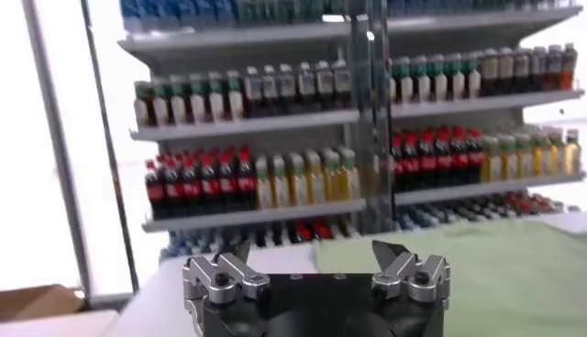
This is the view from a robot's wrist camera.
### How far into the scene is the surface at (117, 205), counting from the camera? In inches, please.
Roughly 42.7 inches

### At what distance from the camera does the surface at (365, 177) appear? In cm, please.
Roughly 122.4 centimetres

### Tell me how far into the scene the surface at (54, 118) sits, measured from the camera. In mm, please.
Roughly 1692 millimetres

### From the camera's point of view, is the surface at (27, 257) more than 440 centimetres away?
No

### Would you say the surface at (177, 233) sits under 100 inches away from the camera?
Yes

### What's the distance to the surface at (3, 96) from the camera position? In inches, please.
Roughly 65.5 inches

